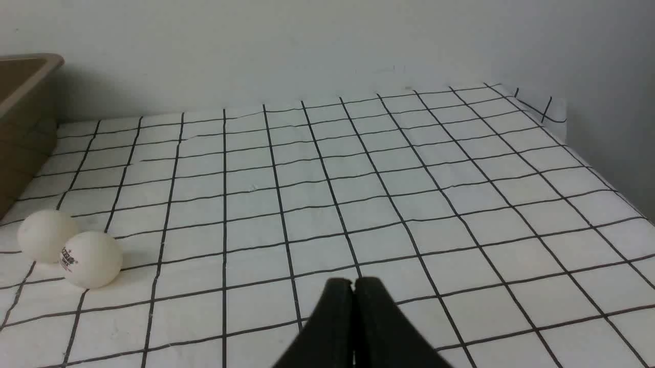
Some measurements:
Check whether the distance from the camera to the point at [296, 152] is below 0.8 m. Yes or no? yes
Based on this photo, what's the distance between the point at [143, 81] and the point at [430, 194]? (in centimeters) 35.8 cm
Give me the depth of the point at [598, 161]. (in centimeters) 71.1 cm
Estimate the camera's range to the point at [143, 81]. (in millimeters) 541 mm
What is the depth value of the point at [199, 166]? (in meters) 0.463 m
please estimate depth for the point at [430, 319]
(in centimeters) 30.0 cm
